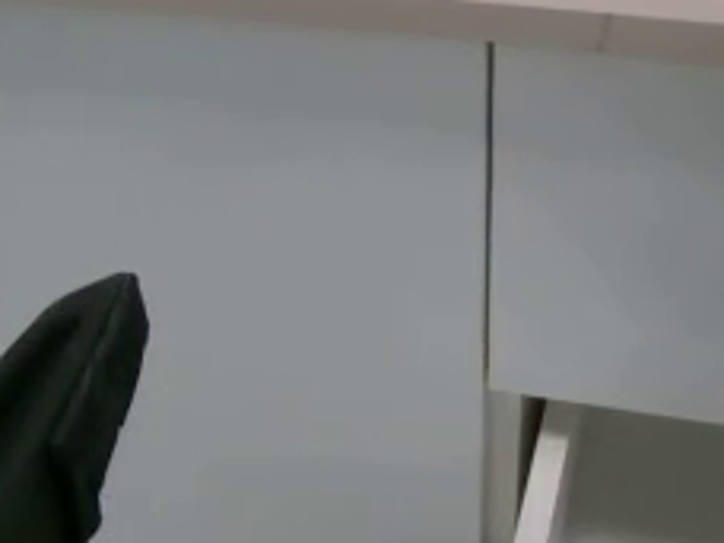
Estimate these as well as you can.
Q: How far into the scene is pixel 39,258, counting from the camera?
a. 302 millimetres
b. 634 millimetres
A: b.
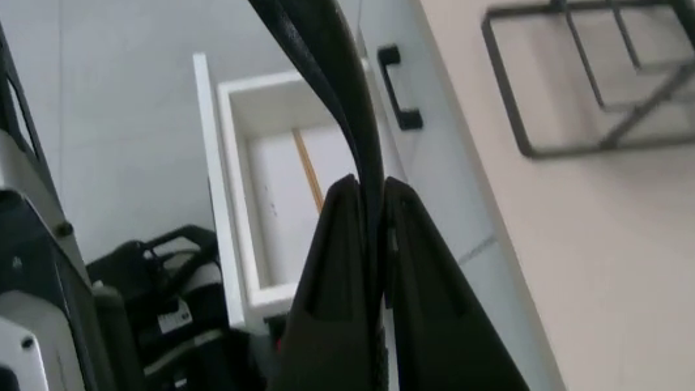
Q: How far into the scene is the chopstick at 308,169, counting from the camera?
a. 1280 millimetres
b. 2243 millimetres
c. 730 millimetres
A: c.
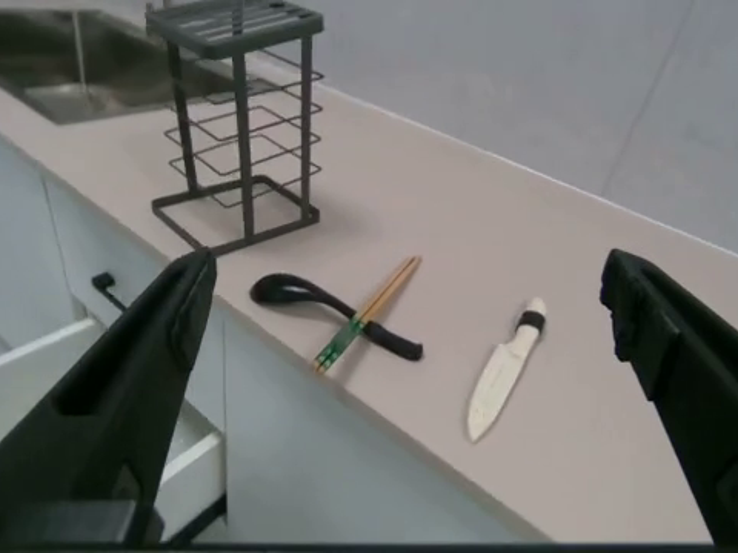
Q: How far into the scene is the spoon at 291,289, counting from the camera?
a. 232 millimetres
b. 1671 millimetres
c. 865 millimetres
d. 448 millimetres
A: d.
